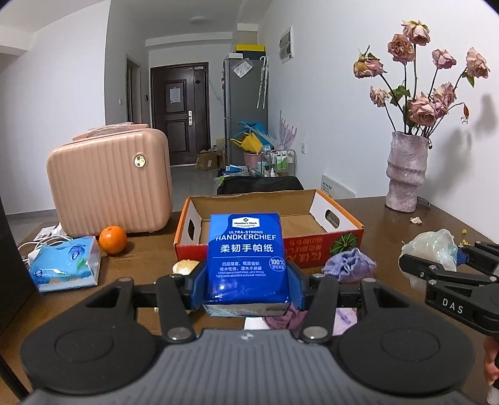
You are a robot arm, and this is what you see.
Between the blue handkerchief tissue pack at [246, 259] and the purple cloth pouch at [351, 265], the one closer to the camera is the blue handkerchief tissue pack.
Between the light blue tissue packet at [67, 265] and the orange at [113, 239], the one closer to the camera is the light blue tissue packet.
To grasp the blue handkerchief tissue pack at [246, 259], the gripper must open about 4.8 cm.
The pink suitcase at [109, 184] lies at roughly 44.2 cm from the camera.
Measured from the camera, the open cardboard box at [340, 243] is 38.7 cm away.
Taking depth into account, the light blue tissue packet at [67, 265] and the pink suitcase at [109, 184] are 20.4 cm apart.
